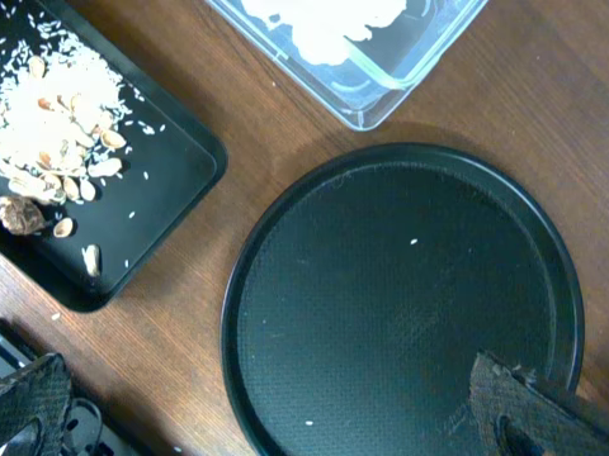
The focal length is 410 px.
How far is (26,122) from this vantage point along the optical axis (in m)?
0.344

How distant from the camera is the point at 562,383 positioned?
0.442 meters

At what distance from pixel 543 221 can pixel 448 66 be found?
0.607ft

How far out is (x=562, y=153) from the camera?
1.513 ft

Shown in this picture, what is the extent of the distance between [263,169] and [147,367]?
0.213m

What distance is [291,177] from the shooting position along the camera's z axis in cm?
39.7

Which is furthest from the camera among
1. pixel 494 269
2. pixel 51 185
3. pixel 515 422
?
pixel 494 269

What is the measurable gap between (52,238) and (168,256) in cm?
10.2

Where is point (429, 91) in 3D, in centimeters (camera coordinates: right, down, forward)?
(12.6, -13.9, 43.0)

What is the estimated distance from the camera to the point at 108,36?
0.364 m

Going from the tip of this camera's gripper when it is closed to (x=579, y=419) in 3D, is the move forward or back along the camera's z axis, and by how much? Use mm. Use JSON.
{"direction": "back", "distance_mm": 28}

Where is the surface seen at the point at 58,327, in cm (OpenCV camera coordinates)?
(-21.9, 8.9, 34.9)

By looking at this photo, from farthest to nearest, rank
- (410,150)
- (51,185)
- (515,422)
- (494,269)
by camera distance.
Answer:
(494,269) → (410,150) → (51,185) → (515,422)

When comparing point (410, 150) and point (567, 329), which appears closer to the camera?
point (410, 150)

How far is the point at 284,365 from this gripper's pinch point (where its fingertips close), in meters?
0.311

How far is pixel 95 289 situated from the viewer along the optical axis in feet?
1.162

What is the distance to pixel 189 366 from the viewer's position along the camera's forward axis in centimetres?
37.3

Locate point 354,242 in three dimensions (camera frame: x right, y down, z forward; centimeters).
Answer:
(4.8, 1.4, 40.6)

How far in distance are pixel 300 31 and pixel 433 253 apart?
0.826 ft

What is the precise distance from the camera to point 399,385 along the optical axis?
1.355 feet

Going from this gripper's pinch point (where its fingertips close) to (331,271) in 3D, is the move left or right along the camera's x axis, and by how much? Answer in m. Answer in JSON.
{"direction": "right", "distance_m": 0.033}

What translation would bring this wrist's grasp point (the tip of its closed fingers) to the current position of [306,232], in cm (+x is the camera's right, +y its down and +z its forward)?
(0.9, -3.0, 30.1)

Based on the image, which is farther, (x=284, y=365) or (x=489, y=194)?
(x=489, y=194)

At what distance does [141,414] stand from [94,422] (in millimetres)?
43

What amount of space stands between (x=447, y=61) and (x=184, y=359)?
1.296 ft

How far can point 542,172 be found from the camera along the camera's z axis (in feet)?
1.494
